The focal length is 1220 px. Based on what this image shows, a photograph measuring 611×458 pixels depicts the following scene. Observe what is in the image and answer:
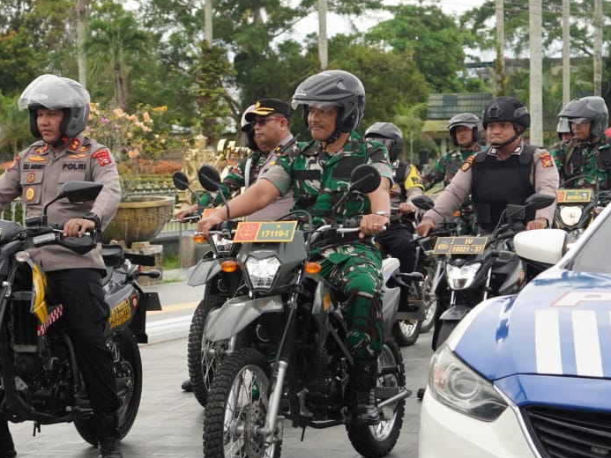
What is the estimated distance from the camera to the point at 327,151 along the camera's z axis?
6304 mm

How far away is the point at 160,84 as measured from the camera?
5964 cm

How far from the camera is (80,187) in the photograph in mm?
5586

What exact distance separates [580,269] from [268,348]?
1.58m

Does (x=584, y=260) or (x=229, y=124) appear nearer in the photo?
(x=584, y=260)

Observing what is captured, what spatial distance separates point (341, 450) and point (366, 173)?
1953mm

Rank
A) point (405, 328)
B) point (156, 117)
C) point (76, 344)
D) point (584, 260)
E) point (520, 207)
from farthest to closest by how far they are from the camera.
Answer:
point (156, 117)
point (405, 328)
point (520, 207)
point (76, 344)
point (584, 260)

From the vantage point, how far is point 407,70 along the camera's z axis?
200ft

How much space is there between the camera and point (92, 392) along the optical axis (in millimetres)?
6078

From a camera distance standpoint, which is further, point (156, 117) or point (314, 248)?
point (156, 117)

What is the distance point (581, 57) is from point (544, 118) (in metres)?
13.4

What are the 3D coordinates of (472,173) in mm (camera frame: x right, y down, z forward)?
(1188, -401, 8849)

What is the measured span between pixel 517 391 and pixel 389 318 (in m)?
2.47

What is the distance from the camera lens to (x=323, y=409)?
5848mm

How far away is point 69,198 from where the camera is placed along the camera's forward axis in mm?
5664

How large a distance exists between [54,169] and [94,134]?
44.8 feet

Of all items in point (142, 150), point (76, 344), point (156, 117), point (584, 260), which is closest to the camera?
point (584, 260)

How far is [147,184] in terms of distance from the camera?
25789 mm

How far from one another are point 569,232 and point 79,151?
5376 mm

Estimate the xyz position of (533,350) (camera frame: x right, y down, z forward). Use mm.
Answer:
(712, 379, 3893)

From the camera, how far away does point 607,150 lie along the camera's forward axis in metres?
11.6

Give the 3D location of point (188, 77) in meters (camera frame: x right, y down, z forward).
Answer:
(-5.73, -7.44, 59.40)

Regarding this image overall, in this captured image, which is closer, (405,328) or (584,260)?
(584,260)
